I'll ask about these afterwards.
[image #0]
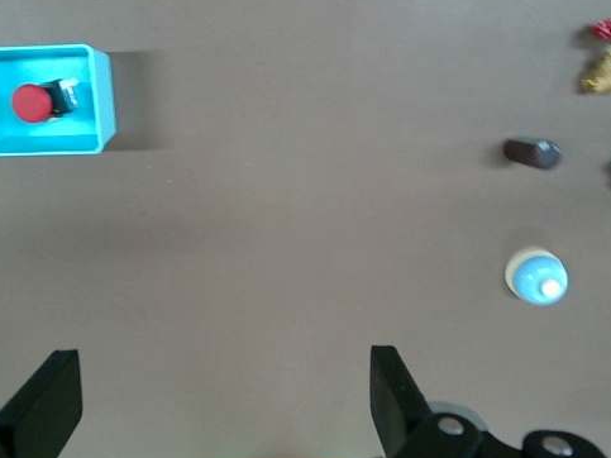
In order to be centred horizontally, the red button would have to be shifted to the right.
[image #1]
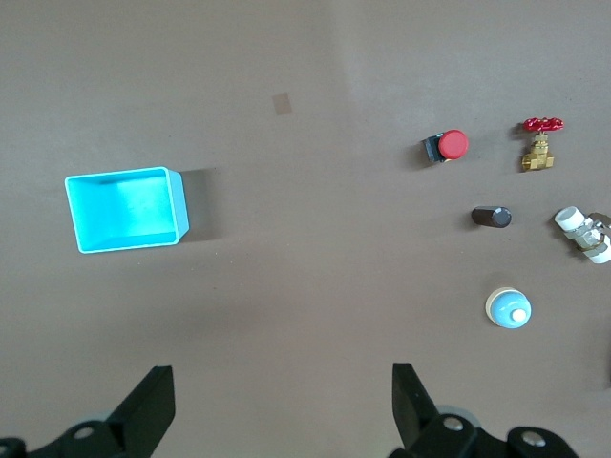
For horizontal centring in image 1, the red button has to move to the left.
